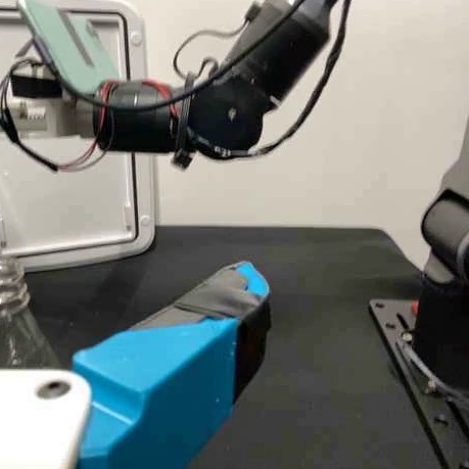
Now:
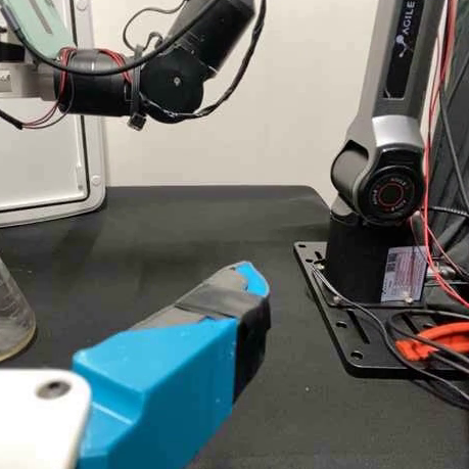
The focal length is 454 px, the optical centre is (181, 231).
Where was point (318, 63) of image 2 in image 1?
[391, 96]
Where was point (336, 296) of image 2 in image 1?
[431, 381]
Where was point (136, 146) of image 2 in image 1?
[189, 185]
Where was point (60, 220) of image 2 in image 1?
[106, 263]
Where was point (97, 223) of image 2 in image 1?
[144, 266]
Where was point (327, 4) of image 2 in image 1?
[402, 32]
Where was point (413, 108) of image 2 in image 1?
out of view
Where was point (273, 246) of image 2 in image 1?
[343, 304]
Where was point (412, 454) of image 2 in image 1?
out of view
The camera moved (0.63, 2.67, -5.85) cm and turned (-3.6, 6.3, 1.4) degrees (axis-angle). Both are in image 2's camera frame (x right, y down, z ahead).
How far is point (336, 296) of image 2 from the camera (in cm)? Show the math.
In image 1: (431, 381)
Lens distortion: too large to triangulate
Estimated depth ≈ 45.3 cm
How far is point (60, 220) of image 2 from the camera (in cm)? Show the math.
In image 1: (106, 263)
Lens distortion: small
Without the rotation = (106, 263) rotated by (3.6, -6.3, -1.4) degrees = (54, 237)
Parallax in y = 237 - 220 = 17 px
Pixels from centre = 237 - 231 = 6 px
Depth = (focal length · move down - pixels from centre · move ahead) / parallax = (454 · 2.67 - 6 · (-5.85)) / 17 = (1212.18 - (-35.1)) / 17 = 1247.28 / 17 = 73.4 cm
